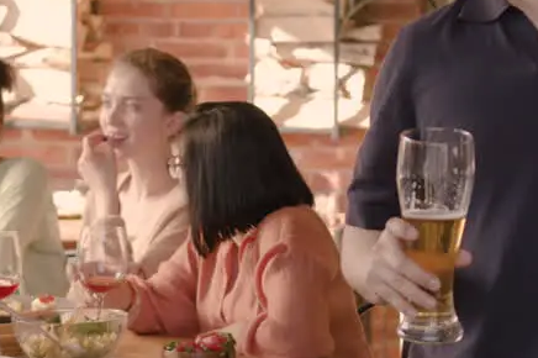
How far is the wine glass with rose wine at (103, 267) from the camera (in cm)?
315.2
